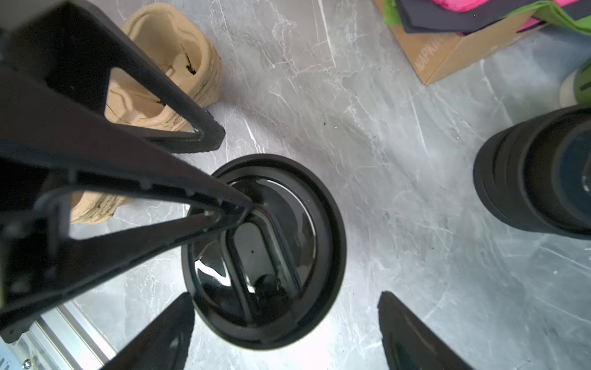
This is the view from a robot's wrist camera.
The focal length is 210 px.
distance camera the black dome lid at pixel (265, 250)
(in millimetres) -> 96 mm
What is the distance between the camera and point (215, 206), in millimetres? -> 81 mm
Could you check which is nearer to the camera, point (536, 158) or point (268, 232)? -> point (268, 232)
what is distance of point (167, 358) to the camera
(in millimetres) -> 77 mm
